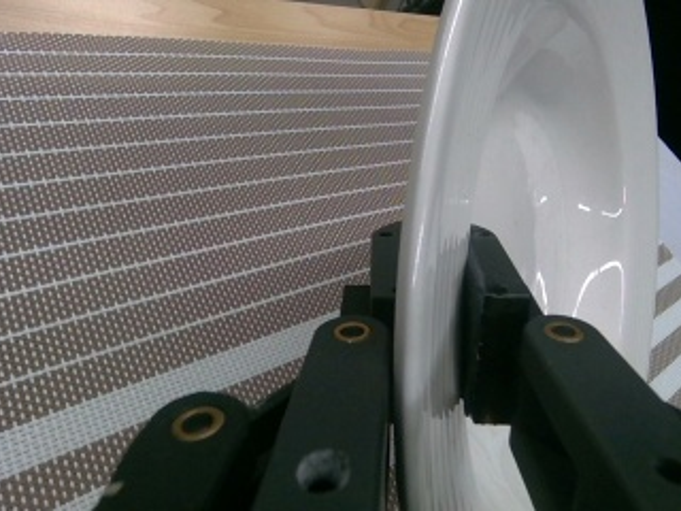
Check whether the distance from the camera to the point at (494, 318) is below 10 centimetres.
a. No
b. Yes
b
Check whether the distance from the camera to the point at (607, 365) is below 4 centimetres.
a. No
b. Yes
a
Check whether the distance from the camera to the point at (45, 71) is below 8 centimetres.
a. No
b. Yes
a
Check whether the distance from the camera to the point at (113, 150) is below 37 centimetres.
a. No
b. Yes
b
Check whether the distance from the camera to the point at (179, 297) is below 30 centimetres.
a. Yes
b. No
a
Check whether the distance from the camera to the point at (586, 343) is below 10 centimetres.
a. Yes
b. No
a
